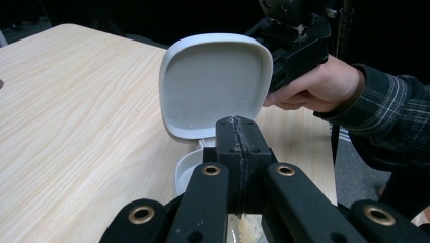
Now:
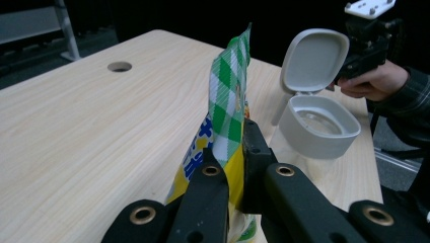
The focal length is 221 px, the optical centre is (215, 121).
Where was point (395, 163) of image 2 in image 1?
hidden
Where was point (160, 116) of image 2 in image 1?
[20, 172]
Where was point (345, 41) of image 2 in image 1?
[266, 52]
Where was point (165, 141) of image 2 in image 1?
[11, 222]
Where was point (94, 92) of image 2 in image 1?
out of view
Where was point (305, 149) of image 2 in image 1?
out of view
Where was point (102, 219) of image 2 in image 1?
out of view
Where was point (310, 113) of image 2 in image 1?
hidden
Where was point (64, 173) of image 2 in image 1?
out of view
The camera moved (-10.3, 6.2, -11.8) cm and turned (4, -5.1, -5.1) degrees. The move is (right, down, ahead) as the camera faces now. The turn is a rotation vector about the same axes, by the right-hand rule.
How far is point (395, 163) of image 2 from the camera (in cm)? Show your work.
In image 1: hidden, so can't triangulate
Depth by eye ≈ 130.9 cm
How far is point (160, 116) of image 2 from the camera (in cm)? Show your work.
In image 1: (20, 172)
Lens distortion: small
Without the rotation = (20, 172) rotated by (-4, 5.1, 5.1) degrees = (46, 168)
Disparity in x = 46 - 160 = -114 px
Pixels from centre = 46 - 215 = -169 px
Depth = (focal length · move right - pixels from centre · move ahead) / disparity = (221 · (-10.3) - (-169) · (-11.8)) / (-114) = (-2276.3 - 1994.2) / (-114) = -4270.5 / (-114) = 37.5 cm
